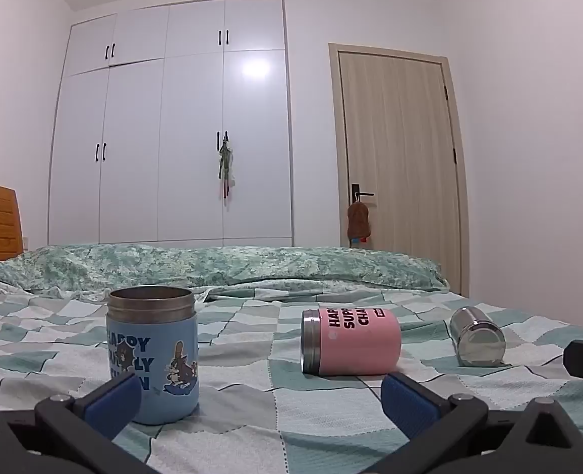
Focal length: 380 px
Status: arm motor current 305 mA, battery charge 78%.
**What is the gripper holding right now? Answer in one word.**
Nothing

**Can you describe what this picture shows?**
A gripper's dark fingers reach over a bed with a checked green and white cover, where a blue container stands near a pink one and a clear one lying on their sides, with white wardrobes and a wooden door behind.

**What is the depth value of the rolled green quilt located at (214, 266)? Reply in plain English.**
Along the camera's viewing axis, the rolled green quilt located at (214, 266) is 1.22 m out.

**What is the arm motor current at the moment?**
The arm motor current is 305 mA.

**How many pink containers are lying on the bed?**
There is one pink container on the bed.

